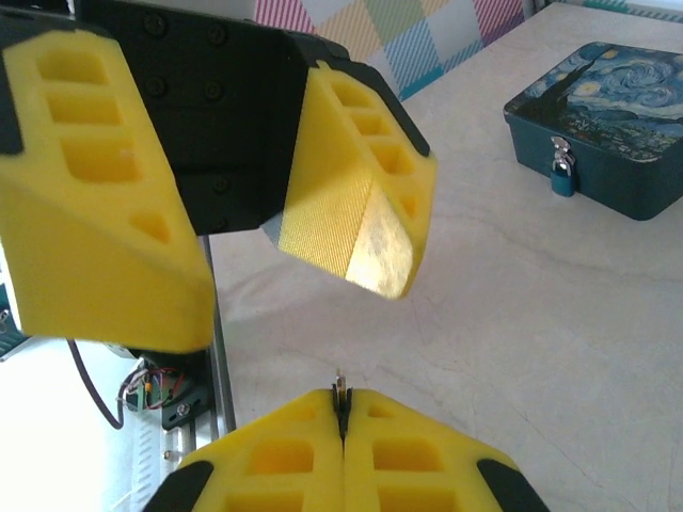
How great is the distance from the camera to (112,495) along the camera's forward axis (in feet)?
1.54

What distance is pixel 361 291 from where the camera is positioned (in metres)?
0.49

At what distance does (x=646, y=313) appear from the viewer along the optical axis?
33.2 cm

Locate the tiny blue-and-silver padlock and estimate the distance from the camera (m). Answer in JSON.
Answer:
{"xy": [562, 172], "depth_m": 0.424}

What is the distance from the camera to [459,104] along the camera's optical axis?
633mm

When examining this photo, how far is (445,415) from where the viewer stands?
35.5cm

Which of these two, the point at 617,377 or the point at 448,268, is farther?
the point at 448,268

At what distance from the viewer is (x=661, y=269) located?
34.8 centimetres

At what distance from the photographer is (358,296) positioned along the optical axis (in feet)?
1.59

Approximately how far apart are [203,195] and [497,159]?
0.46m

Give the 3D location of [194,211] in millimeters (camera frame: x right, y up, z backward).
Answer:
(-47, 15, -140)

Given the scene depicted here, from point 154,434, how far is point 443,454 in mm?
521

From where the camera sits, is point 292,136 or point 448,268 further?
point 448,268

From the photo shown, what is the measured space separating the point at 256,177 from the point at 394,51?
675 mm

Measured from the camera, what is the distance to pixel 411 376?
39.2 centimetres

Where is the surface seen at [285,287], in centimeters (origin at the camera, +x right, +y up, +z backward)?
(-6.7, -4.0, -55.4)

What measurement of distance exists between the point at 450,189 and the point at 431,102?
0.22 meters

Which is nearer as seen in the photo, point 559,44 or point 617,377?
point 617,377
